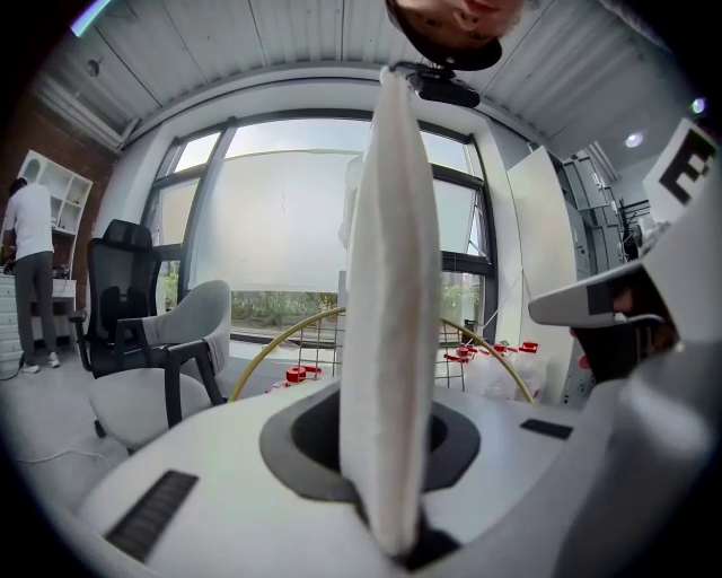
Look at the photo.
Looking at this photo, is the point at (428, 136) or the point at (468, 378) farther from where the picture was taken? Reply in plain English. Probably the point at (428, 136).
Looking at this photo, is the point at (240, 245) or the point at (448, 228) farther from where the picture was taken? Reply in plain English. Probably the point at (448, 228).
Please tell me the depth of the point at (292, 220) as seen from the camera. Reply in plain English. I'd say 1182mm.
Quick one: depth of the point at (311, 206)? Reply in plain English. Roughly 1194mm.
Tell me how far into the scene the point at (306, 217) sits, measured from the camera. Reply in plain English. 1190mm from the camera.
